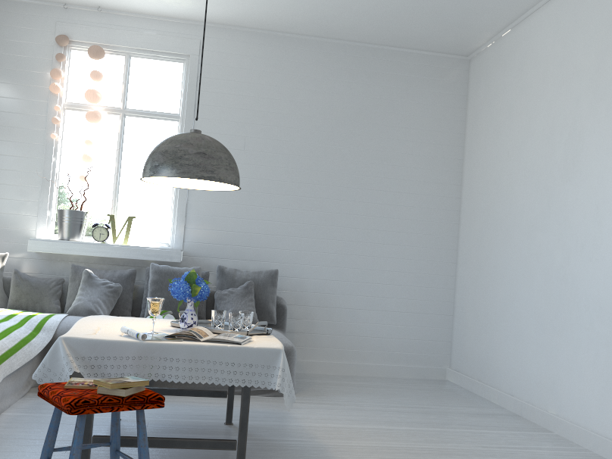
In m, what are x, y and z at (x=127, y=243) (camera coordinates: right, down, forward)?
(-1.84, 0.14, 6.96)

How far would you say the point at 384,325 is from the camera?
7.43 metres

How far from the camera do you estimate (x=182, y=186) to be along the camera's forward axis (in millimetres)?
4317

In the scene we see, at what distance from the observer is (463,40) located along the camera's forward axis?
7173mm

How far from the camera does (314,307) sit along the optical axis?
732cm

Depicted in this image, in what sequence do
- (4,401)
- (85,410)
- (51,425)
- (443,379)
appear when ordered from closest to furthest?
(85,410), (51,425), (4,401), (443,379)

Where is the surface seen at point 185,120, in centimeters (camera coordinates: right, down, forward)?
(-128, -117, 718)

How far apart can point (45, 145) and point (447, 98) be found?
4.39m

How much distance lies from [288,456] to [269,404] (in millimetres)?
1447

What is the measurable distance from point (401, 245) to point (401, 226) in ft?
0.70

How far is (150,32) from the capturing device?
23.5ft

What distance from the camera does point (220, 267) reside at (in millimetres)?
6798

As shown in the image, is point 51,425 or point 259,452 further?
point 259,452

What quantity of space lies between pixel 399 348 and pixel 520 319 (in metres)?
1.81

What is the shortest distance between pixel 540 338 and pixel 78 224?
14.8 feet

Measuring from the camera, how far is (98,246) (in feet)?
22.1

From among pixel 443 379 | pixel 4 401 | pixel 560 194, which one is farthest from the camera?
pixel 443 379

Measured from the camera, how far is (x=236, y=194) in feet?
23.8

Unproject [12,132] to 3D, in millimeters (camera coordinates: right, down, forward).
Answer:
(-3007, -997, 6923)

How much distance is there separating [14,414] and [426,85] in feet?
17.7

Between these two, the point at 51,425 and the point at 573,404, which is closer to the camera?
the point at 51,425

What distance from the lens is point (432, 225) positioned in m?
7.57

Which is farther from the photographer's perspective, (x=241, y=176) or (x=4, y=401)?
(x=241, y=176)
